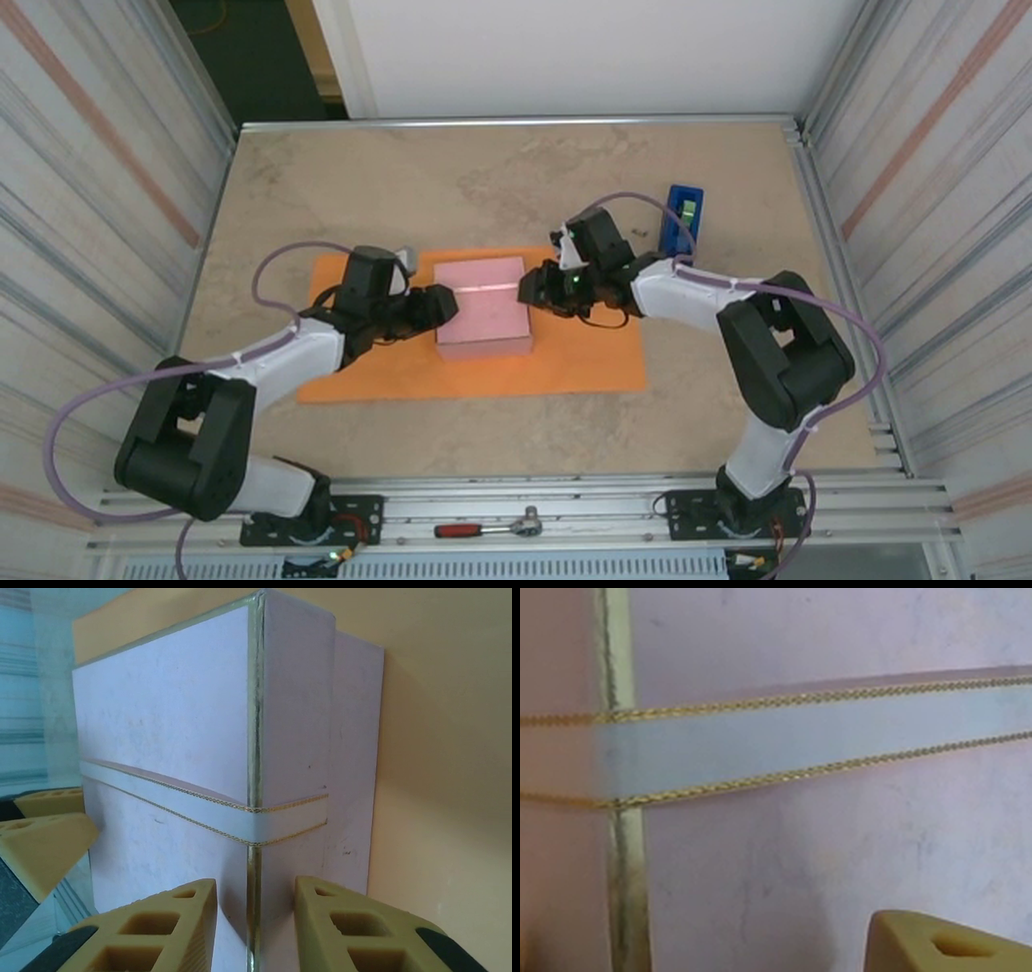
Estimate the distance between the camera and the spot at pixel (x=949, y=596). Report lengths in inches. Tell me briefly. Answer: 4.4 in from the camera.
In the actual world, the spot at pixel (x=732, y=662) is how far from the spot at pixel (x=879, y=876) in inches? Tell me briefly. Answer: 1.5 in or so.
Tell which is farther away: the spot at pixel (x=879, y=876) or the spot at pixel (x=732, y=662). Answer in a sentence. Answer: The spot at pixel (x=879, y=876) is the farther one.
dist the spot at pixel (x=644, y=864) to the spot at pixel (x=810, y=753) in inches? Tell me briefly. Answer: Roughly 1.0 in in a straight line.
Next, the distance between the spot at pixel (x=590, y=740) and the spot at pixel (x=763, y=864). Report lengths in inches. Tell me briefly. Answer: approx 1.0 in
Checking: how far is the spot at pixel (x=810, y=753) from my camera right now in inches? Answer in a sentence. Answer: The depth is 3.7 in.
